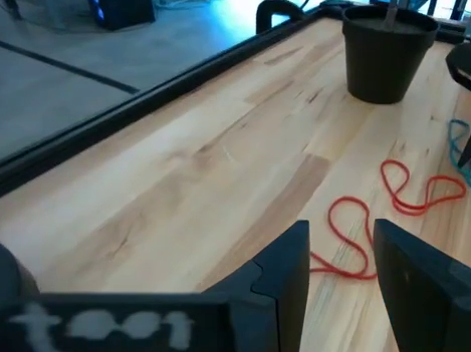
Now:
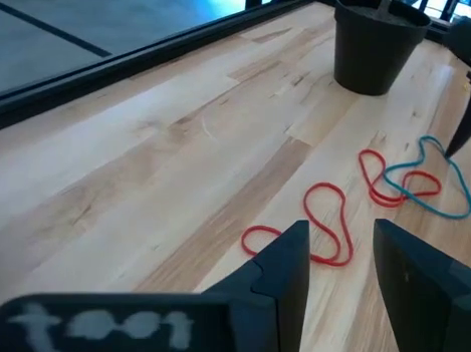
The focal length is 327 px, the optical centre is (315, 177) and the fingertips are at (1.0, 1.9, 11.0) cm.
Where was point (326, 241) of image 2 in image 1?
[353, 255]
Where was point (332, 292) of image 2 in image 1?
[364, 306]
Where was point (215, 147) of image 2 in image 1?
[237, 171]
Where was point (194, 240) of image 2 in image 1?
[224, 264]
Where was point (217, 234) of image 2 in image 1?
[246, 256]
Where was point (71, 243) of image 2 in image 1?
[112, 275]
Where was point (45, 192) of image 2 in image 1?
[85, 229]
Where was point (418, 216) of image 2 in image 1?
[445, 222]
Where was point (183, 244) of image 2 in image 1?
[213, 269]
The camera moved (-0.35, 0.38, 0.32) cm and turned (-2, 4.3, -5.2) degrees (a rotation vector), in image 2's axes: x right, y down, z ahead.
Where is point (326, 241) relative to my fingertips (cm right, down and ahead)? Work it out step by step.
In image 1: (353, 255)
Lens distortion: small
Corrected for the turn = (353, 255) rotated by (2, -4.3, 5.2) degrees = (322, 245)
Shift in x = 322 − 326 = -4 px, too small to triangulate
Estimated depth ≈ 25.2 cm
Right of the camera = (x − centre x) × depth ÷ focal length = (326 − 315) × 25.2 ÷ 327 = 0.8 cm
Down from the camera = (y − centre y) × depth ÷ focal length = (241 − 177) × 25.2 ÷ 327 = 4.9 cm
Offset = (right, down, depth) − fingertips = (0.8, 4.9, 25.2) − (1.0, 1.9, 11.0) = (-0.2, 3.0, 14.2) cm
If I closed now, would that point be between the fingertips? no
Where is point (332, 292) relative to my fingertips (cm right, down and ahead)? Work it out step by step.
In image 1: (364, 306)
Lens distortion: small
Corrected for the turn = (364, 306) rotated by (2, -4.3, 5.2) degrees = (328, 295)
Shift in x = 328 − 332 = -4 px, too small to triangulate
Estimated depth ≈ 22.2 cm
Right of the camera = (x − centre x) × depth ÷ focal length = (332 − 315) × 22.2 ÷ 327 = 1.2 cm
Down from the camera = (y − centre y) × depth ÷ focal length = (292 − 177) × 22.2 ÷ 327 = 7.8 cm
Offset = (right, down, depth) − fingertips = (1.2, 7.8, 22.2) − (1.0, 1.9, 11.0) = (0.2, 5.9, 11.2) cm
If I closed now, would that point be between the fingertips? no
